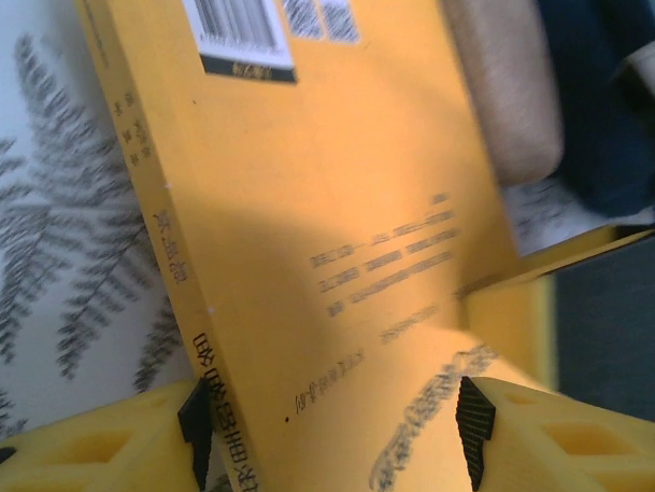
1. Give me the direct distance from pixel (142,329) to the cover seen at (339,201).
6.4 centimetres
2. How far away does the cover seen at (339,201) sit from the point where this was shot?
12.5 centimetres
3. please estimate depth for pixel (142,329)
10.8 centimetres
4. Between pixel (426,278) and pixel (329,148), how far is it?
5.7 centimetres
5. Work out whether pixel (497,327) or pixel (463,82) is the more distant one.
Pixel (463,82)
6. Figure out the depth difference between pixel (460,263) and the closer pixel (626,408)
4.6 centimetres
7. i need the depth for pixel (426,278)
14.6 centimetres
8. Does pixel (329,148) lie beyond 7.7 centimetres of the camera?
Yes
